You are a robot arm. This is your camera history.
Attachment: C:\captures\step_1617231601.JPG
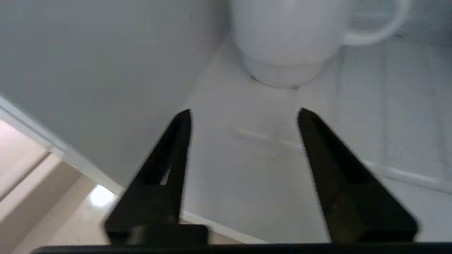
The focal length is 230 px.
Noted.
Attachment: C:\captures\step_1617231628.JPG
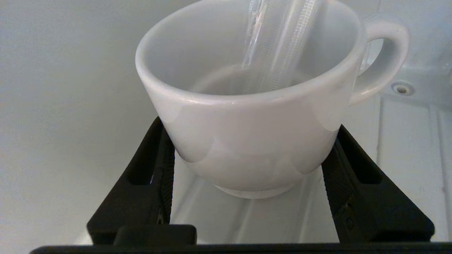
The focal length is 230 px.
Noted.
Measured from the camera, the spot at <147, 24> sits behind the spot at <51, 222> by 3.2 centimetres.
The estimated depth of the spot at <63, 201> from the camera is 16.0 centimetres.
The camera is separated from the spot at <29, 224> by 14.4 centimetres.
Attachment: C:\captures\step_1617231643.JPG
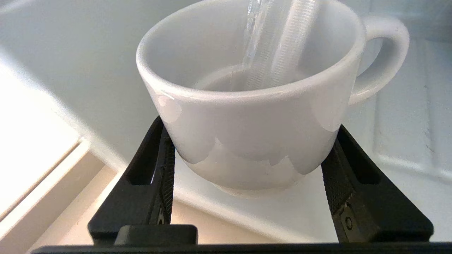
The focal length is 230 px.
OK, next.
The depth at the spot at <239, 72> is 14.3 centimetres.
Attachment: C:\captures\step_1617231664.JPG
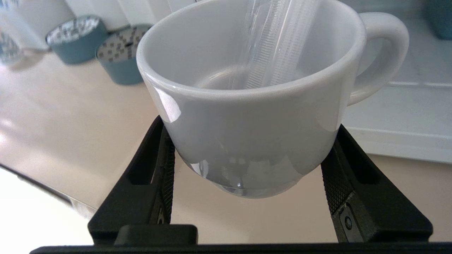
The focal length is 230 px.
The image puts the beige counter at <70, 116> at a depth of 41.5 centimetres.
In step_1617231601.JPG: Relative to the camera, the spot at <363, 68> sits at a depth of 18.0 centimetres.
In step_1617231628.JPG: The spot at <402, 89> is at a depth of 16.4 centimetres.
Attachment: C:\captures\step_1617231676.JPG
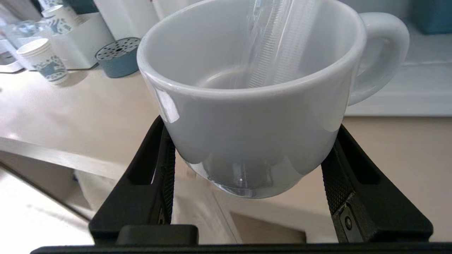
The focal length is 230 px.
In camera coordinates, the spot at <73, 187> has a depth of 100.3 centimetres.
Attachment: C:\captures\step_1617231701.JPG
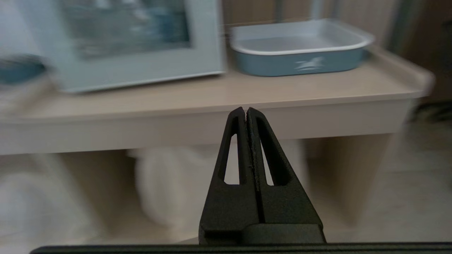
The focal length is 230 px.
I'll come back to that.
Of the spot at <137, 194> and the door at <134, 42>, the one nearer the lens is the door at <134, 42>.
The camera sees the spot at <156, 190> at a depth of 72.6 centimetres.
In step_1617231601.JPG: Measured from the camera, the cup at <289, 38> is 14.0 centimetres away.
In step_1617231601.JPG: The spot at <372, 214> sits 7.4 centimetres from the camera.
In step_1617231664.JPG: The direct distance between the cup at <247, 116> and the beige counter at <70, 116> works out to 45.3 centimetres.
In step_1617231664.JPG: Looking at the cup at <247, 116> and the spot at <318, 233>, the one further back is the spot at <318, 233>.
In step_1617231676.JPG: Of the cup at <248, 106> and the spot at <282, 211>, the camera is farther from the spot at <282, 211>.
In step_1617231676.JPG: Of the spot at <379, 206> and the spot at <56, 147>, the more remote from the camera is the spot at <56, 147>.
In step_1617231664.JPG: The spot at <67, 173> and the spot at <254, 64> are 32.8 centimetres apart.
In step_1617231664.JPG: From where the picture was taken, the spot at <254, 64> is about 12.7 centimetres away.
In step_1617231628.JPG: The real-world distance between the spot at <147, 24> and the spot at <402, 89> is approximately 20.1 centimetres.
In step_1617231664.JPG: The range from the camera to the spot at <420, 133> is 19.9 centimetres.
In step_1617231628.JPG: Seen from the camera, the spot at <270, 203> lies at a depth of 13.0 centimetres.
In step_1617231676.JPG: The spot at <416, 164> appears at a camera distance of 26.8 centimetres.
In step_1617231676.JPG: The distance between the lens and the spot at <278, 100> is 6.0 centimetres.
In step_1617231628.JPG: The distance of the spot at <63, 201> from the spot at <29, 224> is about 2.1 centimetres.
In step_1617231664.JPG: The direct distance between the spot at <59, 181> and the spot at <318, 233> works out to 33.6 centimetres.
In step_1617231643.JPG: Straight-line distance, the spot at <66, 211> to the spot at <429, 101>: 32.0 centimetres.
